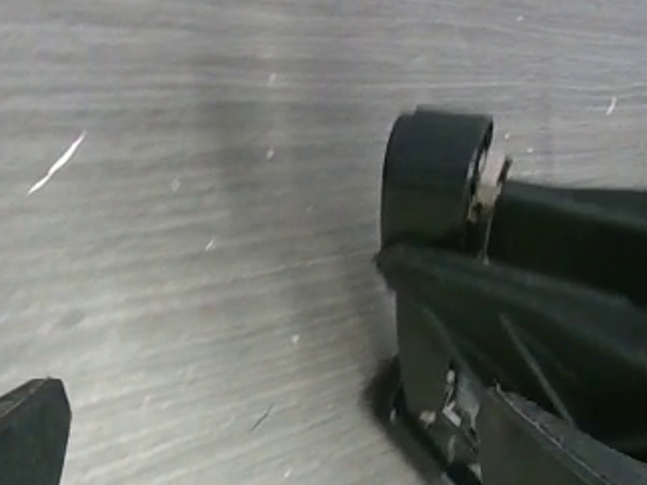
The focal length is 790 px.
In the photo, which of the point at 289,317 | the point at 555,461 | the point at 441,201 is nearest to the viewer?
the point at 555,461

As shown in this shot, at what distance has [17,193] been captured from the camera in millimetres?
225

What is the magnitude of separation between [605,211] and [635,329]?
0.128 ft

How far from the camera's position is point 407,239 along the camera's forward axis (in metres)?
0.227

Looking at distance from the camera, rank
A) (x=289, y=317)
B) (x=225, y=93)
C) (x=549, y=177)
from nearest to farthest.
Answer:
(x=225, y=93), (x=289, y=317), (x=549, y=177)

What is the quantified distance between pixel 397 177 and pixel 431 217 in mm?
15

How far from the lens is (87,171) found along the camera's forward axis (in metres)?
0.240

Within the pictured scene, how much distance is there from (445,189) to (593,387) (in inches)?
2.65

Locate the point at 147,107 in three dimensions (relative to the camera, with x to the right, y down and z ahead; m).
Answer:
(-0.057, -0.043, 0.255)

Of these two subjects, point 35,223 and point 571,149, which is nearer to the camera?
point 35,223

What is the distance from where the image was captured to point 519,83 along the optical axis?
40.2 cm

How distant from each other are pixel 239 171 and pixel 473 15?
0.512 ft

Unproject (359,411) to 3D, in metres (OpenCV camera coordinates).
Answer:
(0.015, 0.071, 0.328)

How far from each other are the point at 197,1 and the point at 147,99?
3.9cm

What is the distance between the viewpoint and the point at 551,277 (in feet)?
0.712

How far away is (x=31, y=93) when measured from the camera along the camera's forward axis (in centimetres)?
22.8

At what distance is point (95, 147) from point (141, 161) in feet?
0.055

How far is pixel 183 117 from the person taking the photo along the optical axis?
264 mm

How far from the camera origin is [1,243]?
222 mm

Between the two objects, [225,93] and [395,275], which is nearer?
[395,275]

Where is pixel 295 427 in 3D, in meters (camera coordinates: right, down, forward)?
(-0.011, 0.072, 0.303)

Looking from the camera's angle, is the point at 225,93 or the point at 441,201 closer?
the point at 441,201

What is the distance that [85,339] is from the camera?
24.0 centimetres
